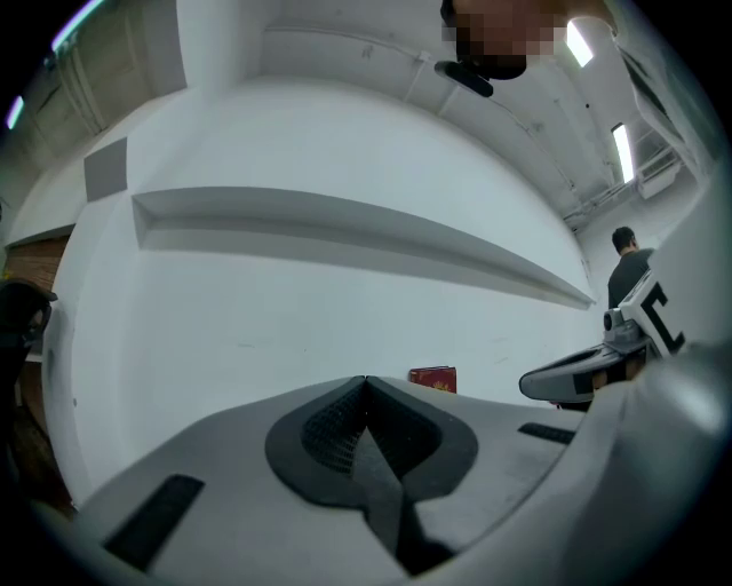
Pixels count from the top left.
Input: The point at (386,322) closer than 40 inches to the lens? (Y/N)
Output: Y
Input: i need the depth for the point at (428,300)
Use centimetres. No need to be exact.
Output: 65 centimetres
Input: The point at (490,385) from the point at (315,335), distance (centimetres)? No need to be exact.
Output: 79 centimetres
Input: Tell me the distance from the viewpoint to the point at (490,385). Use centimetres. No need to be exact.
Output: 64 centimetres
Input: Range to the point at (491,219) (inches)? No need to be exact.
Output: 28 inches
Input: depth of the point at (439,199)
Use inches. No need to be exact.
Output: 24 inches
